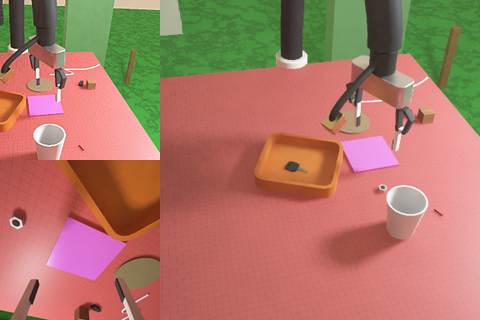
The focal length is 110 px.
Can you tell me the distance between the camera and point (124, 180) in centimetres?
12.5

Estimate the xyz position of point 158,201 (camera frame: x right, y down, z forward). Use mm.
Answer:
(101, -50, 138)

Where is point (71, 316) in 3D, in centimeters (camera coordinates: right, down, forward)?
(-2.5, 22.6, 31.7)

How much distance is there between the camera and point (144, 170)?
120 millimetres

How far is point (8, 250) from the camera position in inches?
7.14

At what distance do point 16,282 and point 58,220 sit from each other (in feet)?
0.573

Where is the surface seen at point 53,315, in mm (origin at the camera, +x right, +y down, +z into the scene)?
(-79, 220, 312)

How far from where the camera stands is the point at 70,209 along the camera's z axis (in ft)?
0.478

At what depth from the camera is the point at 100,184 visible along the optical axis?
126mm

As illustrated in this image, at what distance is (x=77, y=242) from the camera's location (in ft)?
0.553

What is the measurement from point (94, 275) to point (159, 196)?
164 millimetres

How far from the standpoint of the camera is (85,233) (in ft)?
0.525

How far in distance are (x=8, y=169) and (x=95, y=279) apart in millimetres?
227

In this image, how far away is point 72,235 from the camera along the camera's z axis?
6.36 inches

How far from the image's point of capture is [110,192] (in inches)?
5.18
